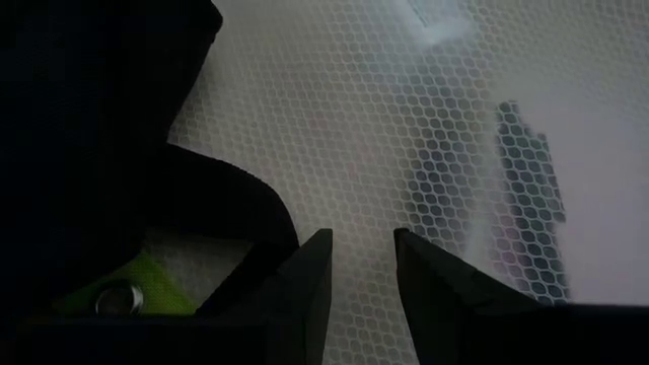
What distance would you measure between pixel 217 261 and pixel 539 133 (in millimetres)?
139

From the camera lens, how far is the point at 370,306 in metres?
0.122

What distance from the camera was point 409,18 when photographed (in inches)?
5.78

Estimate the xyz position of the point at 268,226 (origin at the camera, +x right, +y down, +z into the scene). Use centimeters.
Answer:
(-2.1, 1.5, 11.8)

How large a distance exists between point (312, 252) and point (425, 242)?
0.102ft

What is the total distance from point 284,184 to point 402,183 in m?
0.047

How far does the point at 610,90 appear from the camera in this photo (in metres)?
0.136

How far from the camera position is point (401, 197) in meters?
0.132

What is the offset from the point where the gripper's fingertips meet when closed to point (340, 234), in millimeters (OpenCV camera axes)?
(-5, 0, 18)

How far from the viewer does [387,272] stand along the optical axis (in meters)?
0.126

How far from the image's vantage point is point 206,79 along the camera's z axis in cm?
14.3

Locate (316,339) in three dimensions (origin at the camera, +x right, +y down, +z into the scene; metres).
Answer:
(-0.002, 0.034, 0.072)

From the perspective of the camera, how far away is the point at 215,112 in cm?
14.0

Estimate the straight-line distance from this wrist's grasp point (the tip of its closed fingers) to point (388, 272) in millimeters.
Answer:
25

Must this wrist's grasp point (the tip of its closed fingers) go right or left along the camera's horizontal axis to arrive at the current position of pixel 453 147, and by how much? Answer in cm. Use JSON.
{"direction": "right", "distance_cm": 4.2}

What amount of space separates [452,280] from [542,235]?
3.35 inches

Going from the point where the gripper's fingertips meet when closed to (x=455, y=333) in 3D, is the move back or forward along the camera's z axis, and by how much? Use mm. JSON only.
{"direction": "back", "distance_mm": 48}

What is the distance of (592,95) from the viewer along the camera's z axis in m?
0.137

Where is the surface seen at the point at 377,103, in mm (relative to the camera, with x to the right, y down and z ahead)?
(22, -35, 140)

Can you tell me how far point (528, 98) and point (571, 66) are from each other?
0.024m

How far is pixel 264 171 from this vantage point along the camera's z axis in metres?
0.133

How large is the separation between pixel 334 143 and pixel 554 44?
0.106 m
